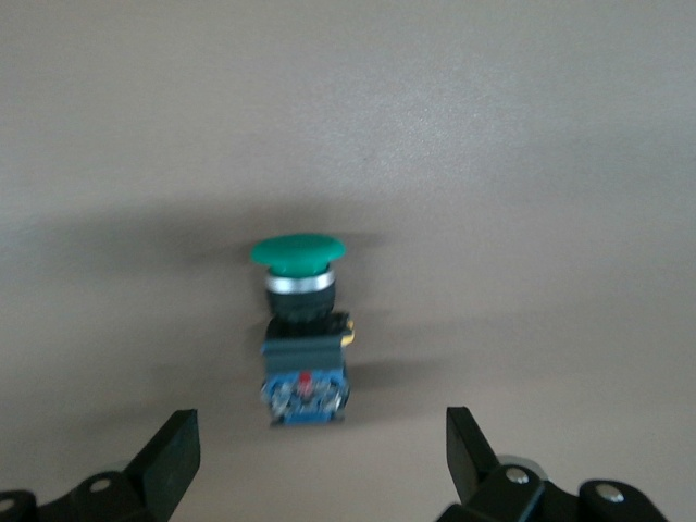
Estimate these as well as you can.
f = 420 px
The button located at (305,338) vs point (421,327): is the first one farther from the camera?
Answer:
No.
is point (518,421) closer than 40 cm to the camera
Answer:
Yes.
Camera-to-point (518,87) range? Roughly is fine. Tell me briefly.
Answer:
Somewhere near 19 cm.
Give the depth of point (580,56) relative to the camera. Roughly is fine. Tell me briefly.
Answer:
Close to 19 cm.
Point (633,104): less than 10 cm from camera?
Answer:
No.
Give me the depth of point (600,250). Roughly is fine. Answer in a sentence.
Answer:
Its depth is about 21 cm.
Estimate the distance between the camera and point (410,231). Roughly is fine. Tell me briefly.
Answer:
Around 20 cm.
